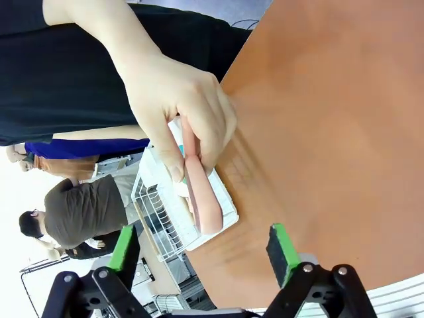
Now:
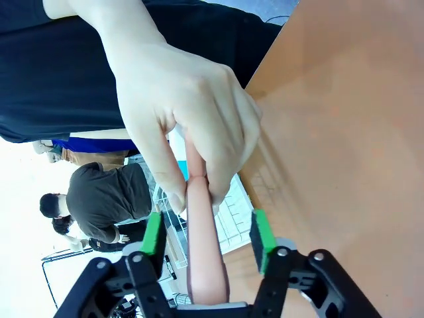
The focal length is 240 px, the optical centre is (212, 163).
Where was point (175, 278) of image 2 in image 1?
[153, 280]
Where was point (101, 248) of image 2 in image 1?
[77, 255]
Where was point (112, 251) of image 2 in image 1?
[88, 257]
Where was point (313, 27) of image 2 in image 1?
[277, 35]
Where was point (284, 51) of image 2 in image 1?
[252, 55]
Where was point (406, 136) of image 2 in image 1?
[357, 121]
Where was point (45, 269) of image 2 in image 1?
[24, 281]
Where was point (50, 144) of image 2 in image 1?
[24, 151]
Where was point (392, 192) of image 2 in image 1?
[349, 168]
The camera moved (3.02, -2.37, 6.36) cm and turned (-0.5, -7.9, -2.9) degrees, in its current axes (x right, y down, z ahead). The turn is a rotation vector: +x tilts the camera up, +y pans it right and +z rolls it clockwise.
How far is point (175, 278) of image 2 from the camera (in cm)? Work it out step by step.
In image 1: (153, 280)
Lens distortion: too large to triangulate
Depth by eye ≈ 216.1 cm
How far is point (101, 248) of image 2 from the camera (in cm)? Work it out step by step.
In image 1: (77, 255)
Lens distortion: too large to triangulate
Depth by eye ≈ 258.7 cm
